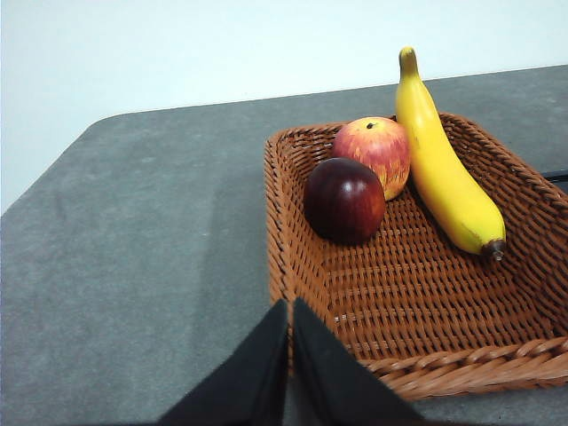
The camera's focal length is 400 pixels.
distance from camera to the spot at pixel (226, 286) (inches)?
12.2 inches
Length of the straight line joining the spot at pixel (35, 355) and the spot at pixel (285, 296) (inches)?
7.2 inches
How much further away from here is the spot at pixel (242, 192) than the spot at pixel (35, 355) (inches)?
6.5 inches
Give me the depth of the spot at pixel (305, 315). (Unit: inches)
4.2 inches
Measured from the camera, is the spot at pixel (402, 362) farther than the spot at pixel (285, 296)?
no
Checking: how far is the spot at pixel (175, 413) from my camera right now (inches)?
2.7 inches
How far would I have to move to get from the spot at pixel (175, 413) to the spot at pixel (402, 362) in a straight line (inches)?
5.0 inches
